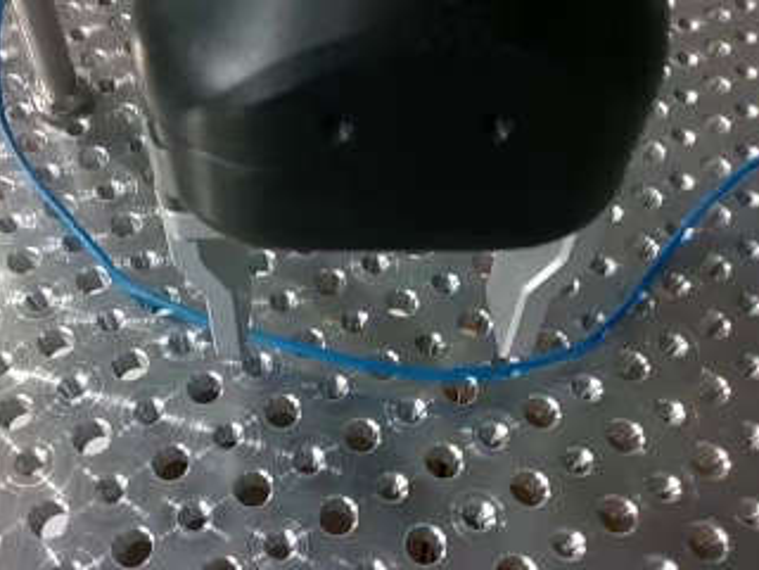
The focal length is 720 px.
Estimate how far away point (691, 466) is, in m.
0.172
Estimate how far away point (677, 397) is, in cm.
18.1
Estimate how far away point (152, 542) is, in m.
0.158
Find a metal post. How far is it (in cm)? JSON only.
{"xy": [65, 89], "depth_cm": 22.2}
